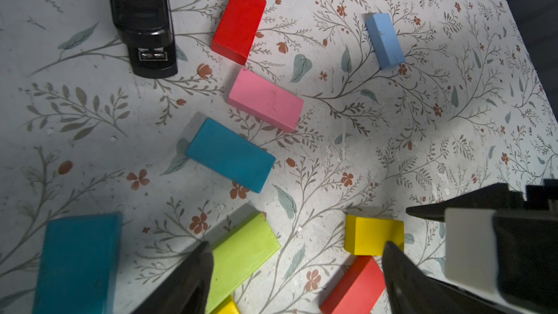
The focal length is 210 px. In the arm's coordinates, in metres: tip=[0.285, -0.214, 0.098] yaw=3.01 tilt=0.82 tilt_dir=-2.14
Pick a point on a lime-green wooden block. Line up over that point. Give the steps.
Lime-green wooden block: at (242, 255)
Where the gripper would land: (257, 228)
Error right in the image ≈ -0.010 m
Error up in the image ≈ -0.016 m
Image right, in the arm's axes = (cos(yaw), sin(yaw)) = (cos(3.01), sin(3.01)) = (-0.991, 0.131)
Image up, in the arm's axes = (-sin(yaw), cos(yaw)) = (-0.131, -0.991)
Move = error right × image right + error up × image up = -0.010 × (-0.991, 0.131) + (-0.016) × (-0.131, -0.991) = (0.012, 0.015) m
Target = tip + move = (0.285, -0.214) + (0.012, 0.015) = (0.297, -0.199) m
Length of the move = √(0.012² + 0.015²) = 0.019 m
Lined up to begin with (within 0.02 m)? 0.019 < 0.02, so yes
